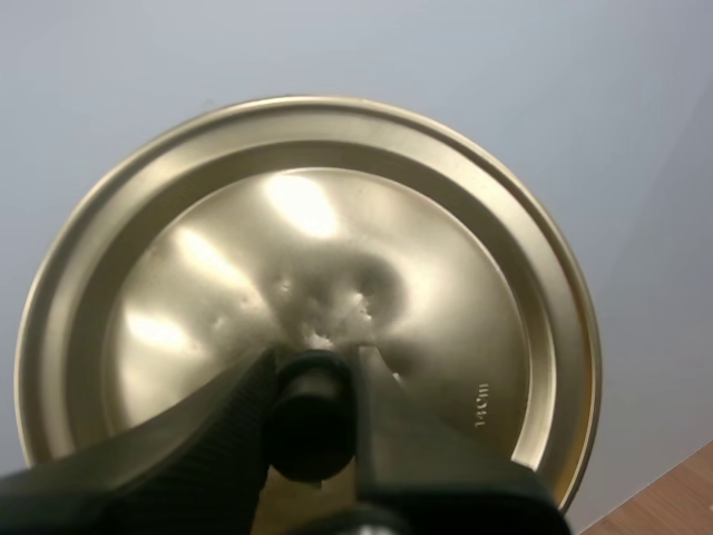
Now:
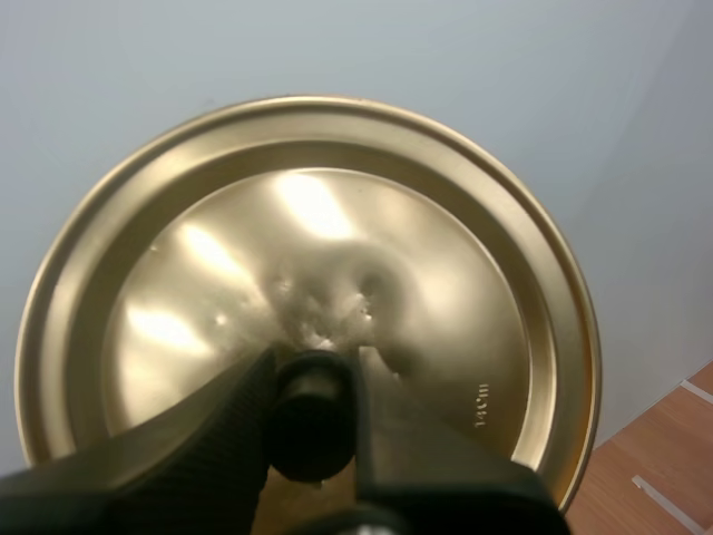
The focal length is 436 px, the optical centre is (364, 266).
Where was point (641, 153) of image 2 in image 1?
[697, 162]
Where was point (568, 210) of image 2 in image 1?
[621, 224]
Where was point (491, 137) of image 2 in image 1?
[537, 157]
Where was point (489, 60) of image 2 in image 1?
[532, 84]
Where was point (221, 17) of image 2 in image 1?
[281, 66]
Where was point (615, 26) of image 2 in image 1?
[661, 39]
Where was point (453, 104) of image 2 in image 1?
[498, 128]
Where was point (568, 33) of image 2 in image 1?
[611, 52]
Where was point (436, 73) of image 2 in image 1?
[480, 100]
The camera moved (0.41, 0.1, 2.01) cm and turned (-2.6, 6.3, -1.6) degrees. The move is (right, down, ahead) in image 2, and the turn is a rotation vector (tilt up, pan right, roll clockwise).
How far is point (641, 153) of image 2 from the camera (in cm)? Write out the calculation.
In image 1: (697, 162)
Lens distortion: small
Without the rotation = (697, 162) rotated by (2.6, -6.3, 1.6) degrees = (633, 157)
Parallax in x = 633 - 641 = -8 px, too small to triangulate
Depth ≈ 46.4 cm
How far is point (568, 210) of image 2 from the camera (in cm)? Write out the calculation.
In image 1: (621, 224)
Lens distortion: small
Without the rotation = (621, 224) rotated by (2.6, -6.3, 1.6) degrees = (562, 213)
Parallax in x = 562 - 568 = -6 px, too small to triangulate
Depth ≈ 45.4 cm
